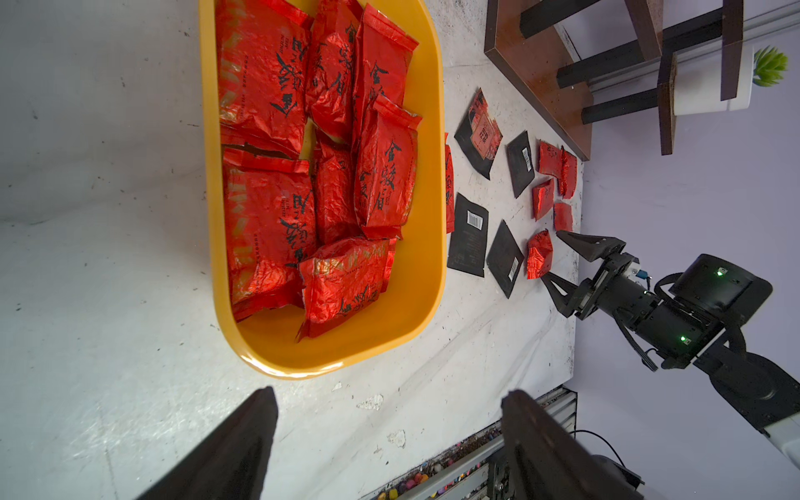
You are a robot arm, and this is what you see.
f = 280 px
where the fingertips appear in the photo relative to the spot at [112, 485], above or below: above
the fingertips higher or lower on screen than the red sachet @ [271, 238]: lower
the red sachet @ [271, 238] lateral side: left
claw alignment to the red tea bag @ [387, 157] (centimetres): left by 0.4, up by 4.9
